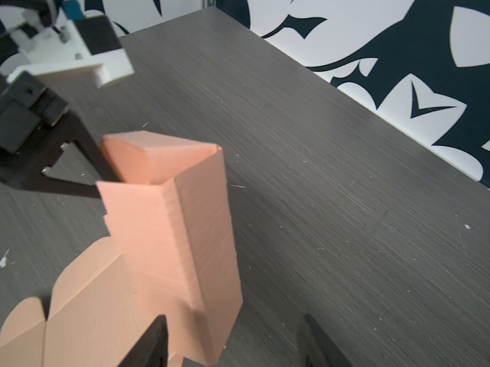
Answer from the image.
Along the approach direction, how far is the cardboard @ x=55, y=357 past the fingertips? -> ~2.7 inches
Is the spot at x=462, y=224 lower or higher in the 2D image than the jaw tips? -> higher
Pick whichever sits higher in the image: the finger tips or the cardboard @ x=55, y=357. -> the finger tips
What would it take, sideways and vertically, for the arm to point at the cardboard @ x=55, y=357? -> left: 6.6 inches; down: 5.4 inches
